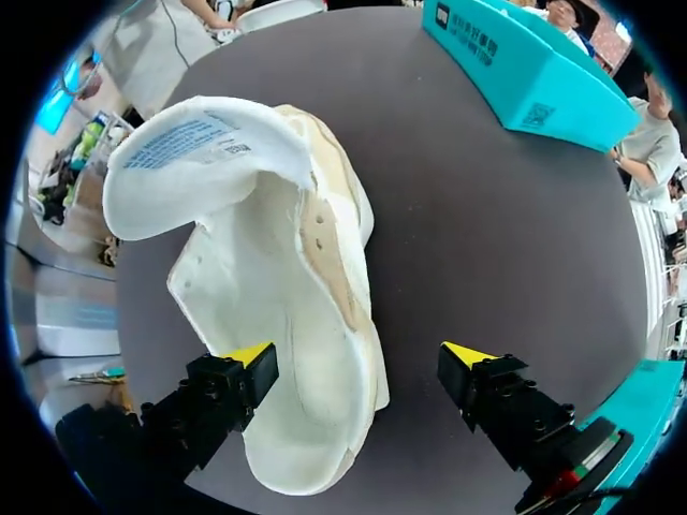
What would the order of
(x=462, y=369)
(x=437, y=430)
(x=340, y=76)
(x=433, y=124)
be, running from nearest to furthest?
(x=462, y=369) < (x=437, y=430) < (x=433, y=124) < (x=340, y=76)

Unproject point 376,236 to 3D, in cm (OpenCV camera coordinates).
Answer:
(1.5, -2.4, 19.3)

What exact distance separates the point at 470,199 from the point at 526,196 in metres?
0.07

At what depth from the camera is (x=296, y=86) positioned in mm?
242

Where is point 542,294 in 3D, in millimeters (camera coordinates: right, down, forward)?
(185, 31, 170)

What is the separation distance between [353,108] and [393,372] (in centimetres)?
28.3

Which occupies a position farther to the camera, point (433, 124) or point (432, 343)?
point (433, 124)

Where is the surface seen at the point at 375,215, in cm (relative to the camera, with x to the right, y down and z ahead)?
(1.5, -4.3, 19.7)

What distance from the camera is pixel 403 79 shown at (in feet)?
0.75

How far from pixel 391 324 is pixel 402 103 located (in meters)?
0.25

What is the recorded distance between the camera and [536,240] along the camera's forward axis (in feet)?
0.59

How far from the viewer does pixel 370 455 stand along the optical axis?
158 millimetres

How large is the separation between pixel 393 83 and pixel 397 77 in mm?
17

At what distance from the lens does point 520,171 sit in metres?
0.19

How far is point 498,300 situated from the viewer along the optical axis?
0.572 ft

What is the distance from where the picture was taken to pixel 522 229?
0.18 meters

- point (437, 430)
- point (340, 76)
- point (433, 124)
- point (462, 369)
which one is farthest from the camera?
point (340, 76)

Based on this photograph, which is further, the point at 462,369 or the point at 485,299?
the point at 485,299

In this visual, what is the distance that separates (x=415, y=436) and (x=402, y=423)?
0.02m

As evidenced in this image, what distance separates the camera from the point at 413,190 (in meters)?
0.20

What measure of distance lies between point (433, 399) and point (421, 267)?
0.12 metres

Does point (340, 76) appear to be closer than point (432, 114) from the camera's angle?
No

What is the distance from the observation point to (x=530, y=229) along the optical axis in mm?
182
